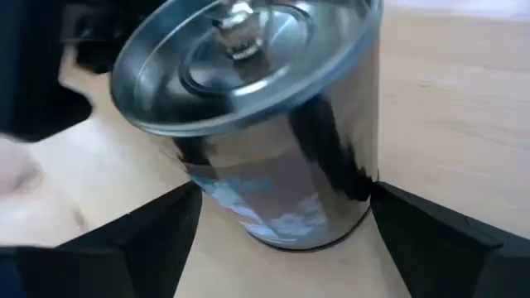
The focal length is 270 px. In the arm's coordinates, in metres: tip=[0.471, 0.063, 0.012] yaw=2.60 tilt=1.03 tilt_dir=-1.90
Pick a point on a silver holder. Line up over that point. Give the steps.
Silver holder: at (257, 132)
Spot straight below the gripper: (289, 192)
Offset right in the picture ≈ 0.008 m, ignoring height (the point only appears left of the landing spot because of the viewpoint)
Offset up in the picture ≈ -0.015 m, ignoring height (the point only appears above the landing spot because of the viewpoint)
Picture right, in the arm's axes = (cos(yaw), sin(yaw)) = (cos(2.60), sin(2.60)) = (-0.857, 0.516)
Picture up, in the arm's axes = (-sin(yaw), cos(yaw)) = (-0.516, -0.857)
Move = offset right × picture right + offset up × picture up = 0.008 × (-0.857, 0.516) + (-0.015) × (-0.516, -0.857) = (0.001, 0.017) m
Target = tip + move = (0.471, 0.063) + (0.001, 0.017) = (0.472, 0.080) m
Length of the move = √(0.001² + 0.017²) = 0.017 m
Lined up to begin with (within 0.02 m)? 0.017 < 0.02, so yes
